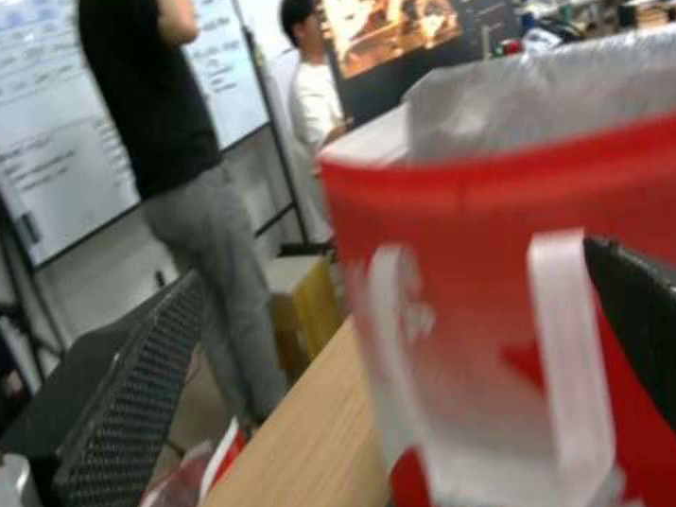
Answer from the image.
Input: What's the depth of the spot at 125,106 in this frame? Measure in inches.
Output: Depth: 56.5 in.
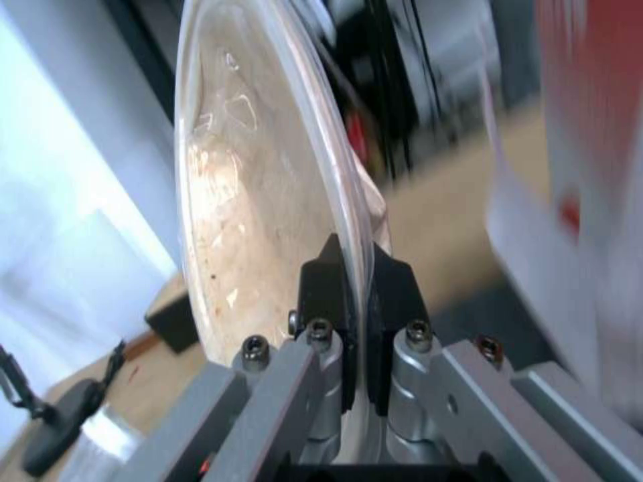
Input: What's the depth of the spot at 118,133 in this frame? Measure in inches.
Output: Depth: 24.2 in.
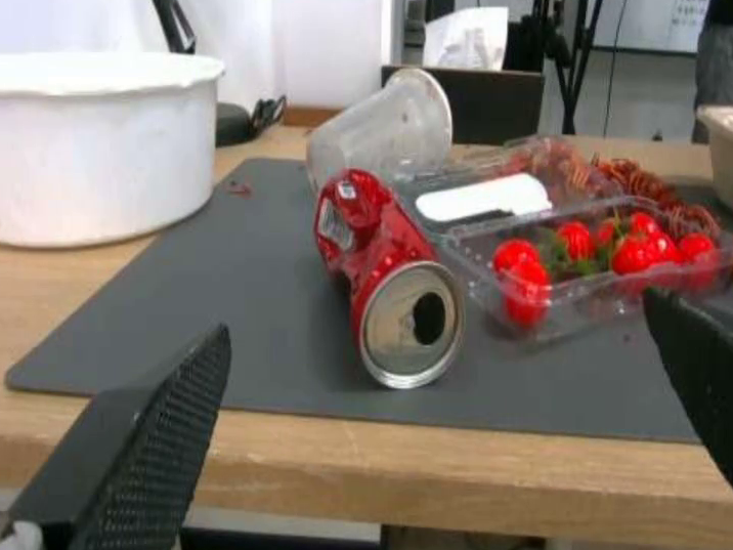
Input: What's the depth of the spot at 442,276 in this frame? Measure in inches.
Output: Depth: 9.3 in.
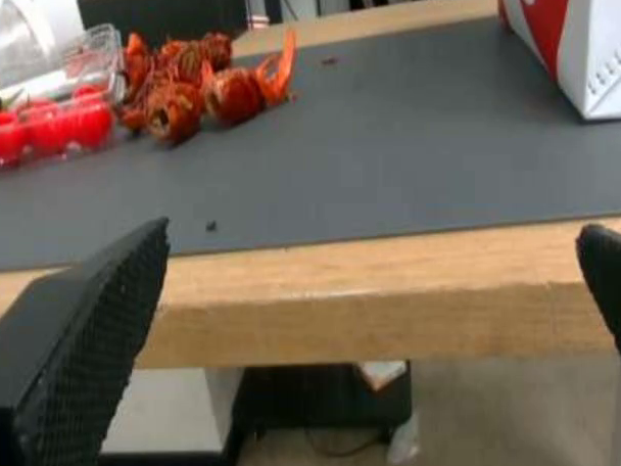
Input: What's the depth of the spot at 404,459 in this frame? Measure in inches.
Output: Depth: 44.0 in.
